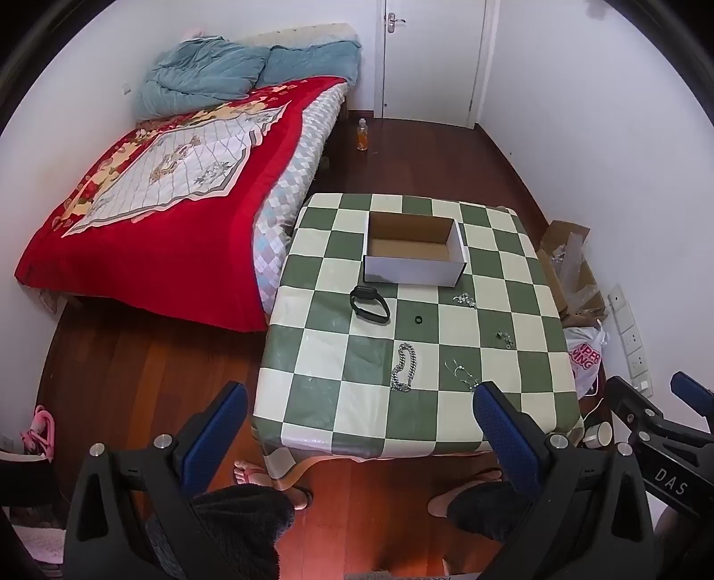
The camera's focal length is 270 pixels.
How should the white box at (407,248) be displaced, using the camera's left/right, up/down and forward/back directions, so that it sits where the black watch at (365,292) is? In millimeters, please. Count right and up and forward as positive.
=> [-89, -95, -87]
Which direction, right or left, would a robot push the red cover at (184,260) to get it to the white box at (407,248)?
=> right
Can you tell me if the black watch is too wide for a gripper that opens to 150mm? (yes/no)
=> no
